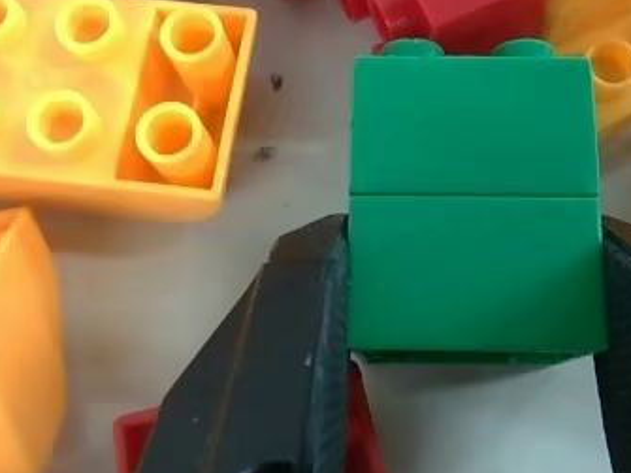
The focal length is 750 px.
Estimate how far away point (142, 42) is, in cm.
10.5
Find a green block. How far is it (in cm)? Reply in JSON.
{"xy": [500, 125], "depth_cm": 9.0}
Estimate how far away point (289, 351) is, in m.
0.07
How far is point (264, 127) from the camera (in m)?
0.12
